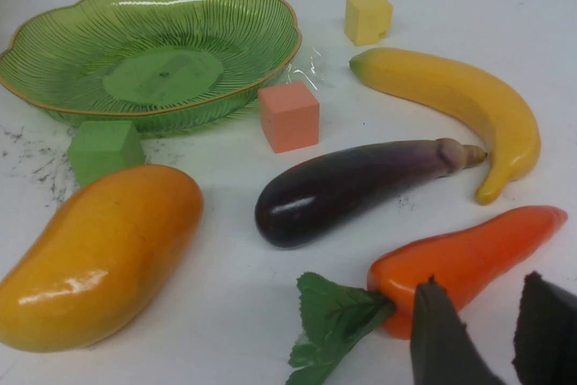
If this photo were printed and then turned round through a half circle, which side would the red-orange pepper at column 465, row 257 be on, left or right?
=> left
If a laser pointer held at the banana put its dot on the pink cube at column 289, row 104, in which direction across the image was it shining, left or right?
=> left
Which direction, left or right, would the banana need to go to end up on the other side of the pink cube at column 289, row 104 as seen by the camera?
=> left
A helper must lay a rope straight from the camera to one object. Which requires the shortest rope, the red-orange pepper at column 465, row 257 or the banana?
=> the red-orange pepper
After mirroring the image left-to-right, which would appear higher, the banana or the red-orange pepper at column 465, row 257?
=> the banana
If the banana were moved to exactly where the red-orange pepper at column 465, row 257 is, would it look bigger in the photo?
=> yes
